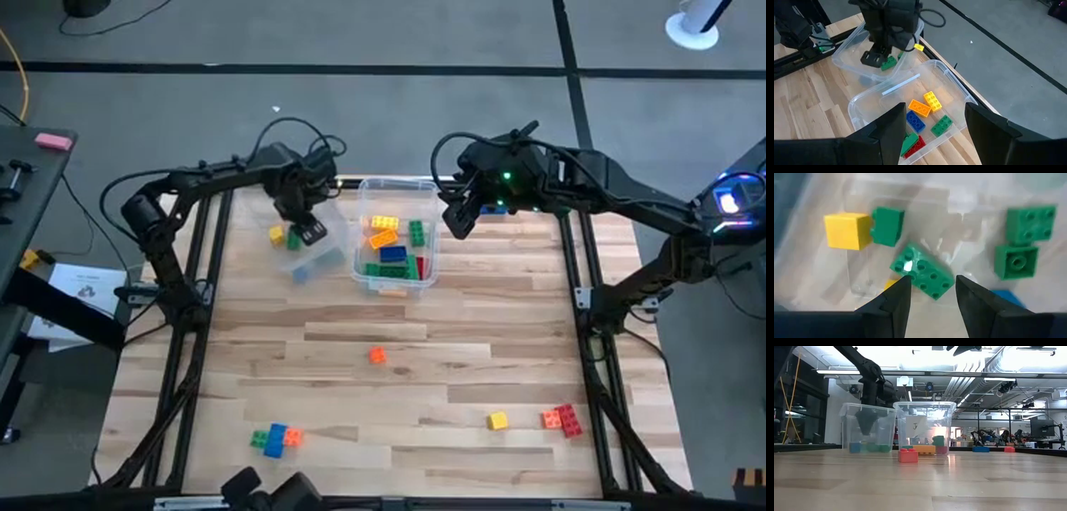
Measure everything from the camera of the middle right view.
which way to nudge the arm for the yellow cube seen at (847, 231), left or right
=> Left.
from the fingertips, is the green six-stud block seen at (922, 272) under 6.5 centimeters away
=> Yes.
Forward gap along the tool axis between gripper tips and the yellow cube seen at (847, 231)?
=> 2.7 centimeters.
